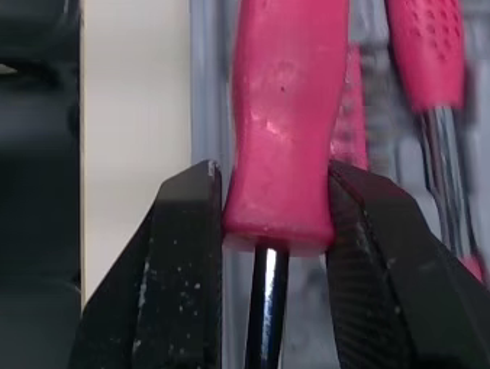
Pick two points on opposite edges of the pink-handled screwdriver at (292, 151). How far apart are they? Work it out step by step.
Physical span ≈ 1.5 cm
Edge pixels: (236, 147), (328, 154)
Span in the image = √((328 − 236)² + (154 − 147)²) = 92 px
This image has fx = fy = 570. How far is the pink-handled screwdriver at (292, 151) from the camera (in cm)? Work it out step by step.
Depth = focal length × physical span / span in the image = 570 × 1.5 / 92 = 9.3 cm
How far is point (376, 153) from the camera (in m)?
0.17
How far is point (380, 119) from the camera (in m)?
0.17
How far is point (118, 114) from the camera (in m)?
0.19
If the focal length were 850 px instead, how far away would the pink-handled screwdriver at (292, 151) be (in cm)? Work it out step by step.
Depth = focal length × physical span / span in the image = 850 × 1.5 / 92 = 13.9 cm
